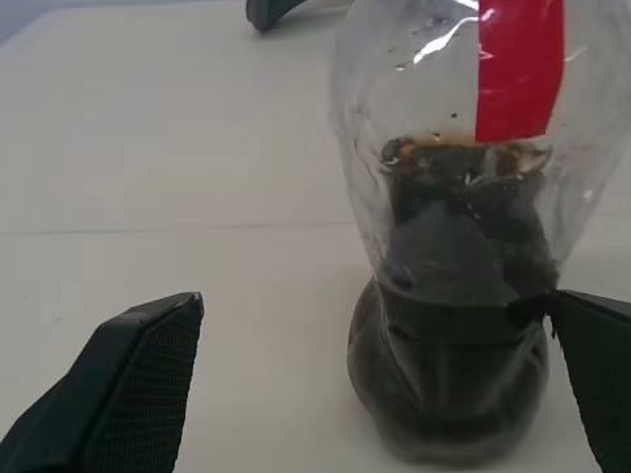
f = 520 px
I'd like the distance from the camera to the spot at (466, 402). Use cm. 10.8 cm
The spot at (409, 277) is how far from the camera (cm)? 9.8 cm
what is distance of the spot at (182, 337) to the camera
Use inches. 3.5 in
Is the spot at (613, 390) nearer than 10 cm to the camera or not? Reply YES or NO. YES
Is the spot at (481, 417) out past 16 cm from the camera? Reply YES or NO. NO
